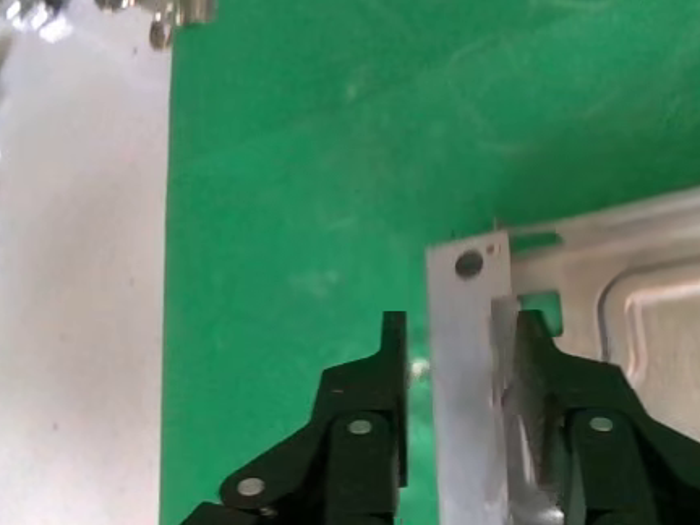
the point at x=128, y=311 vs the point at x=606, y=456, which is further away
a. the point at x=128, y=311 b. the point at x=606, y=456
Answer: a.
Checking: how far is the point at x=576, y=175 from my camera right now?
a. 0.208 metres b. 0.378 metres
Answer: a.
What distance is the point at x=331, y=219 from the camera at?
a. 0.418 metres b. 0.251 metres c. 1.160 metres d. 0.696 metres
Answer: b.
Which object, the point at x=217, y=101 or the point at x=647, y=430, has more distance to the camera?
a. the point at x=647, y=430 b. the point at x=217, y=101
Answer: b.
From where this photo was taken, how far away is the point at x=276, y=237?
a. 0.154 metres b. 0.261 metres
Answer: b.
